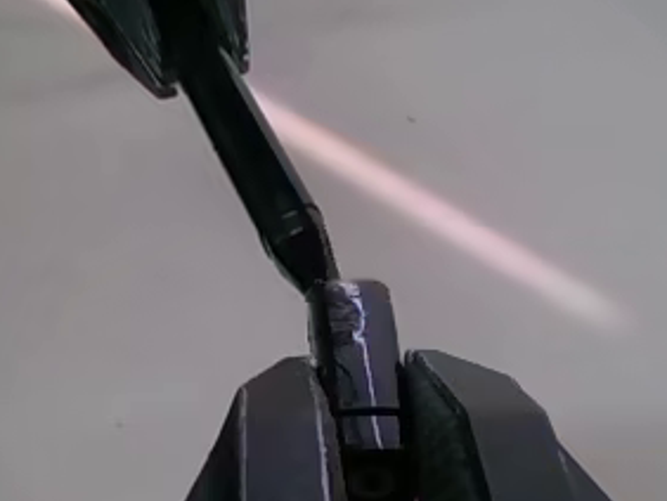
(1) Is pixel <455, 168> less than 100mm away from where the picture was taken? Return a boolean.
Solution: False
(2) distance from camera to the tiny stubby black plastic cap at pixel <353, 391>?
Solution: 100mm.
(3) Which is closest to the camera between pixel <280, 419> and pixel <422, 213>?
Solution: Pixel <280, 419>.
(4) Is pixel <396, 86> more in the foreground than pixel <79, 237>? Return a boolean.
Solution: False
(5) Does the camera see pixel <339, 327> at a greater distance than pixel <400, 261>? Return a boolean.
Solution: False
